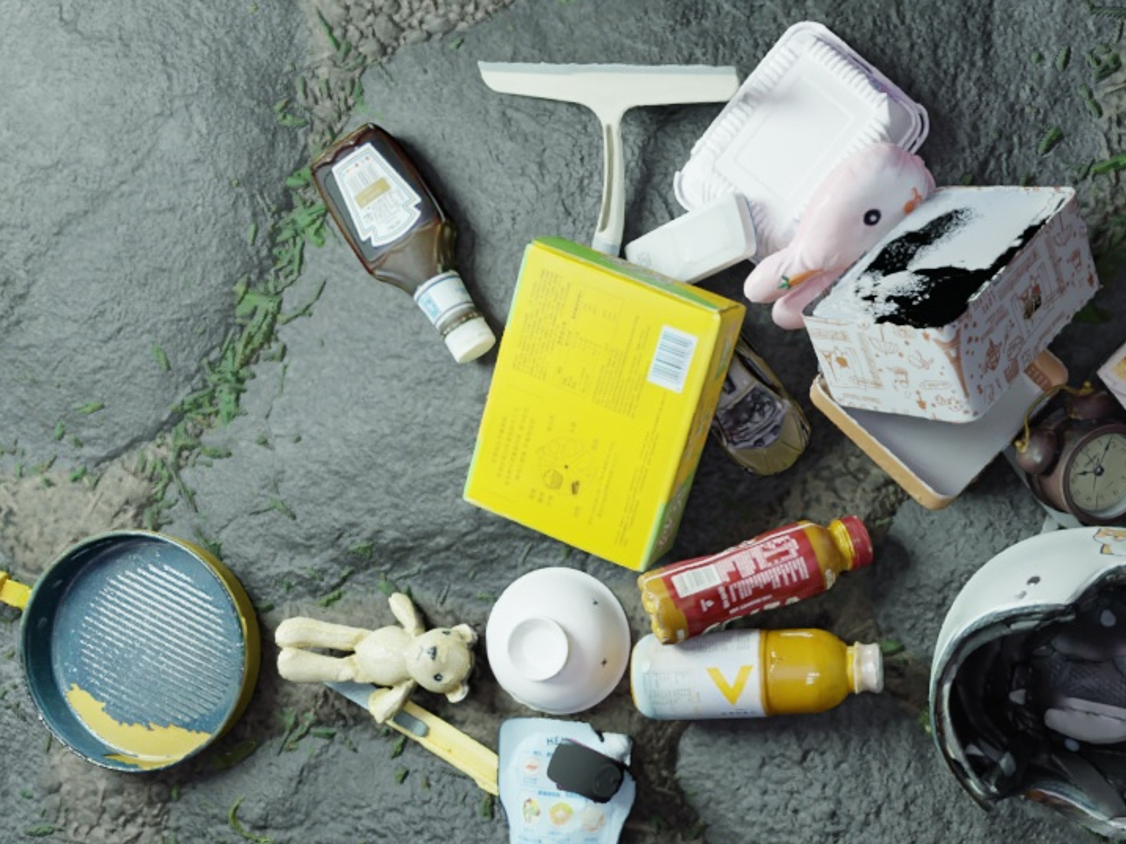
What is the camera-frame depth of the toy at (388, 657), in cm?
114.4
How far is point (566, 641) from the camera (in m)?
1.094
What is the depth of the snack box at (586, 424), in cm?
108.2
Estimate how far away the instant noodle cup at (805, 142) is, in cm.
109.0
